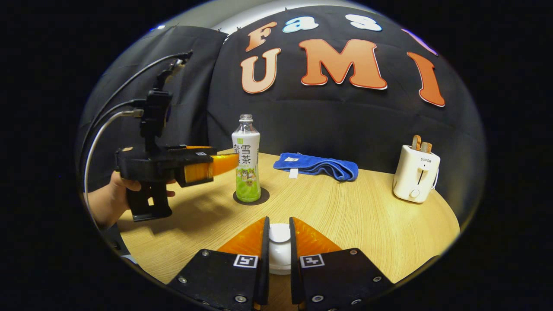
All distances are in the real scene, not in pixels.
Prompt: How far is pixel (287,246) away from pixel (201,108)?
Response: From pixel (287,246) to pixel (201,108) it is 1036 millimeters.

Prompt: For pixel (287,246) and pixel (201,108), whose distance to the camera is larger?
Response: Between pixel (287,246) and pixel (201,108), the one lying at greater depth is pixel (201,108).

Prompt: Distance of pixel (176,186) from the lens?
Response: Relative to the camera, pixel (176,186) sits at a depth of 357 millimeters.

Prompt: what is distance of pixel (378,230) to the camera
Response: The depth at pixel (378,230) is 178 millimeters.

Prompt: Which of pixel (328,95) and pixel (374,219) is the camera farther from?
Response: Depth comparison of pixel (328,95) and pixel (374,219): the farther is pixel (328,95).

